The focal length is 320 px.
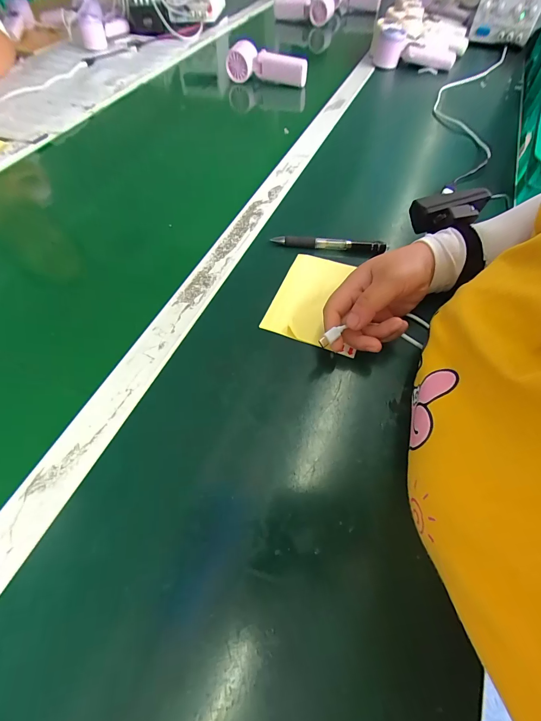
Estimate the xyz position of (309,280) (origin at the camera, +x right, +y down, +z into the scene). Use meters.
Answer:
(0.044, -0.090, 0.366)

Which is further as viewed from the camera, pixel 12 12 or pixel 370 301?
pixel 12 12

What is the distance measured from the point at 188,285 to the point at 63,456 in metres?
0.205

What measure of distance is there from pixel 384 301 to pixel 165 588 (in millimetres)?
284

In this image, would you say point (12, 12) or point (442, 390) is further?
point (12, 12)

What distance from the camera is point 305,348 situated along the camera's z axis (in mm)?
321

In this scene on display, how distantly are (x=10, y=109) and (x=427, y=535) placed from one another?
95.0 cm

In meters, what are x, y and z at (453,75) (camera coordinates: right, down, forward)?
(0.384, -0.596, 0.678)

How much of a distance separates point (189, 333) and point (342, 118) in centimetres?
52.9

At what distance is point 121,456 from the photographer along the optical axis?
0.270 m

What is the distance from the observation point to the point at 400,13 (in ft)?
2.364

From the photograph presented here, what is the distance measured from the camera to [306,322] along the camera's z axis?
332mm

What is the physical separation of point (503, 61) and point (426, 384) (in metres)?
0.907

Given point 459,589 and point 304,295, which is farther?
point 304,295

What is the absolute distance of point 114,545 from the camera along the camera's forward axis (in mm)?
244

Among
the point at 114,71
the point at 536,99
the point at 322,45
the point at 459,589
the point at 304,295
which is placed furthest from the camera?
the point at 322,45

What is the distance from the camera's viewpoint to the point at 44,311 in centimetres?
96.0

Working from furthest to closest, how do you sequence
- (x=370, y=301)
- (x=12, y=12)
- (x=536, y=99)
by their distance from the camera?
(x=12, y=12) → (x=536, y=99) → (x=370, y=301)

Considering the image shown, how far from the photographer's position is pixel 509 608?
0.434ft

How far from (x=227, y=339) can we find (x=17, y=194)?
0.697 meters

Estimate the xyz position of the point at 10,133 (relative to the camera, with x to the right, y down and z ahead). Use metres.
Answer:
(-0.469, -0.409, 0.585)

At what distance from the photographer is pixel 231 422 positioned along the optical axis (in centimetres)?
30.4

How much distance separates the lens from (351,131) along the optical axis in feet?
2.099
